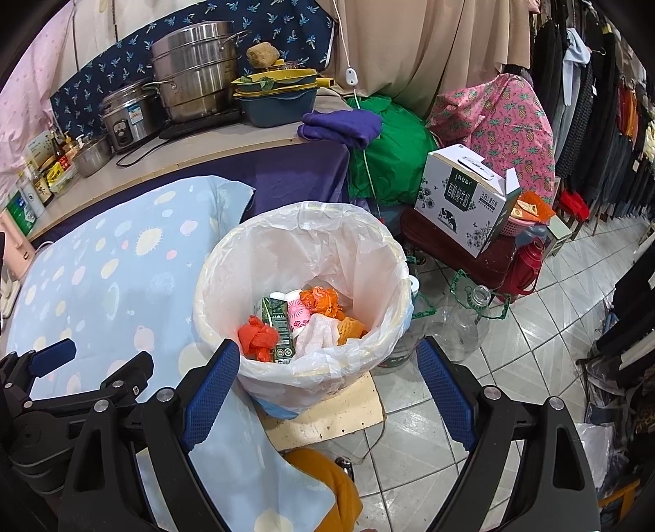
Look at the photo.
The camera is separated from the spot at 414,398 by 860 mm.
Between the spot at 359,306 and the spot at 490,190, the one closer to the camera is the spot at 359,306.
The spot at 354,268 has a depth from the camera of 380 mm.
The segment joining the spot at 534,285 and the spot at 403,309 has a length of 1175 mm.
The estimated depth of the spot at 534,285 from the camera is 951 mm.
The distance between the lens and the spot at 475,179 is 555 mm.
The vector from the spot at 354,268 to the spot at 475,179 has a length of 459 mm.
